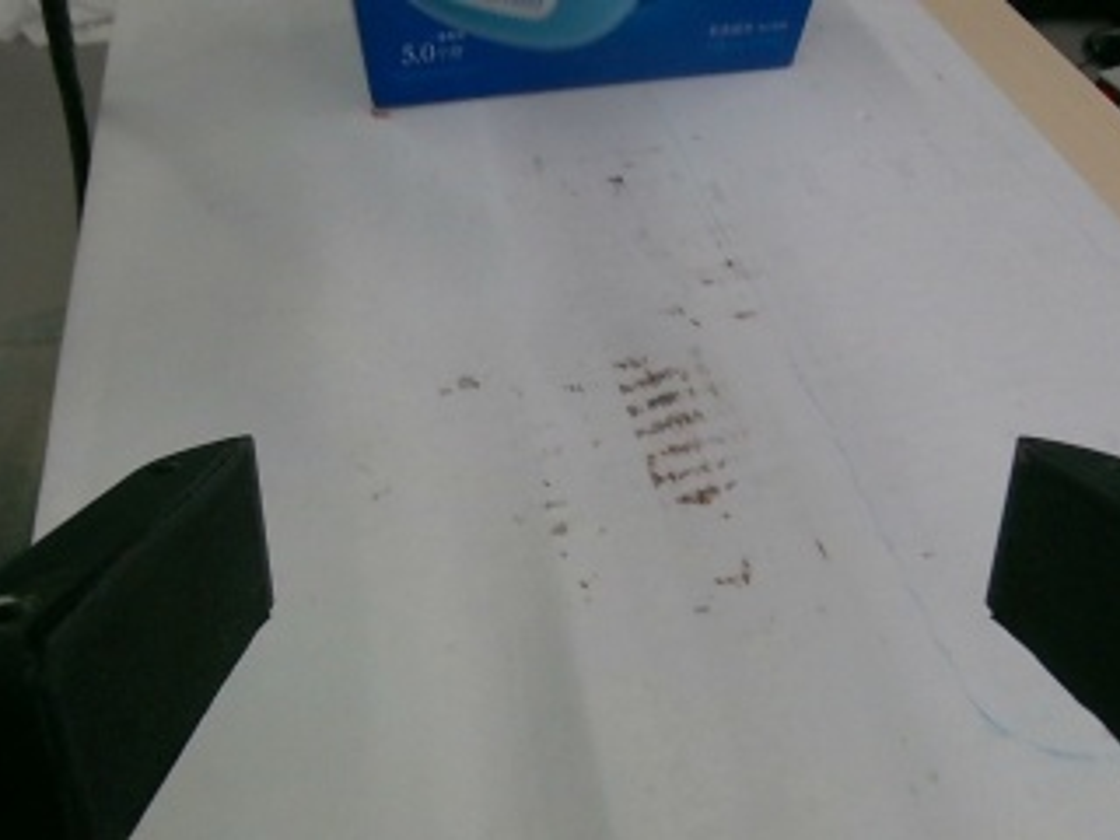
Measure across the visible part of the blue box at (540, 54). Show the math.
Physical size: about 24.0 cm
Endpoints: (365, 54), (792, 54)
Apparent size = 792 - 365 = 427 px
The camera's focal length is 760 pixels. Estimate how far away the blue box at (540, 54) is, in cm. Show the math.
Distance = focal length * physical size / apparent size = 760 * 24.0 / 427 = 42.7 cm
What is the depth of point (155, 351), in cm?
31.5
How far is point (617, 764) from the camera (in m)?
0.23
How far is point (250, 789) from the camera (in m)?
0.23
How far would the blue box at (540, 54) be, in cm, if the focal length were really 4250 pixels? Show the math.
Distance = focal length * physical size / apparent size = 4250 * 24.0 / 427 = 238.9 cm
